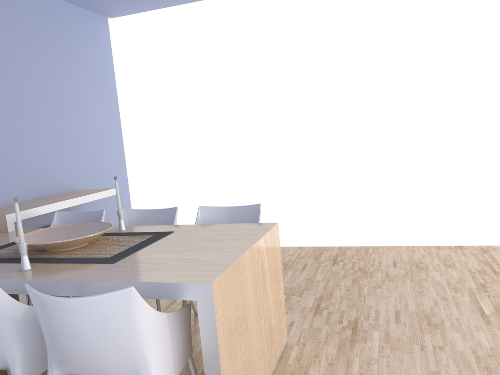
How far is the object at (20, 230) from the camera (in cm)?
196.1
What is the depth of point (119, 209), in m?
2.655
